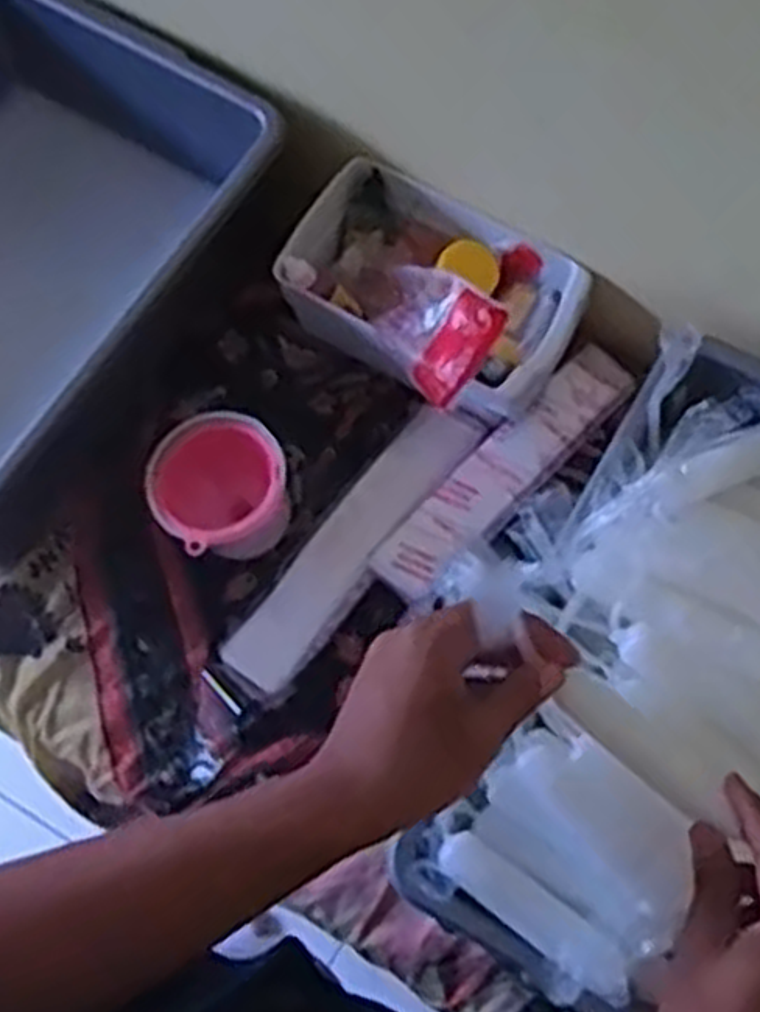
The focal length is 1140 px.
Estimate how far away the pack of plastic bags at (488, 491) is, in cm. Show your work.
Endpoints: (389, 586), (617, 360)
True span ≈ 22.4 cm
Span in pixels = √((617 − 389)² + (586 − 360)²) = 321 px
Distance = focal length × true span / span in pixels = 1140 × 22.4 / 321 = 79.6 cm
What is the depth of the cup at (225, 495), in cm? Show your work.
Endpoints: (222, 411), (223, 558)
True span ≈ 9.8 cm
Span in pixels = √((223 − 222)² + (558 − 411)²) = 147 px
Distance = focal length × true span / span in pixels = 1140 × 9.8 / 147 = 76.0 cm
